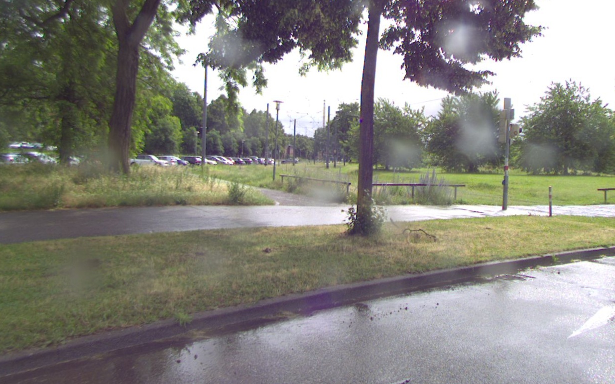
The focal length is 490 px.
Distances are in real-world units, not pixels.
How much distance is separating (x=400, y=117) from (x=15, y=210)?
49.3 meters

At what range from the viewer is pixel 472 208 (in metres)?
16.7

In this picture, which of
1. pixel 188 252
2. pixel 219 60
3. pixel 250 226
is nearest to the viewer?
pixel 188 252

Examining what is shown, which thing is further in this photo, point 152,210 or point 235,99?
point 235,99

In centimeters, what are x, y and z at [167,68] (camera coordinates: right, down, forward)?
(-621, -529, 2219)

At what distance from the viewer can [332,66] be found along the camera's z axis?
13122mm

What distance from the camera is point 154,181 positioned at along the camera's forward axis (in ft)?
49.3

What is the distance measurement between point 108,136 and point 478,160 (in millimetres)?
44603

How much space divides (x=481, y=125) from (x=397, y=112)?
31.7 feet

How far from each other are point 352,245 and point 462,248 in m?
1.79

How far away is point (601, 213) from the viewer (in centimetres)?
1550

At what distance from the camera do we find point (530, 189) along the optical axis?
88.5 feet

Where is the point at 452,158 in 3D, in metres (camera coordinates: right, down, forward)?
(16.56, -3.66, 55.36)

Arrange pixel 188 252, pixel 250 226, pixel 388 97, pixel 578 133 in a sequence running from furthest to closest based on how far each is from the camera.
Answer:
pixel 388 97 > pixel 578 133 > pixel 250 226 > pixel 188 252

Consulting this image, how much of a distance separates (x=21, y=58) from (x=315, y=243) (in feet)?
51.7

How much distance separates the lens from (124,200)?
42.6ft

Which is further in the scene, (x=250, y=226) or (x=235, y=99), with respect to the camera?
(x=235, y=99)

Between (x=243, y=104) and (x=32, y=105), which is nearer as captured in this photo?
(x=243, y=104)

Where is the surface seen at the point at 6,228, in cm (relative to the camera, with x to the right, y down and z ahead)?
(-546, 63, 933)

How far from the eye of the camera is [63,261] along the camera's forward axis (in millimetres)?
6825

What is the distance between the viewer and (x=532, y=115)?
166 feet

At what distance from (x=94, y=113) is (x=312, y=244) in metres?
18.9

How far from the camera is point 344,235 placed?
8.80 meters
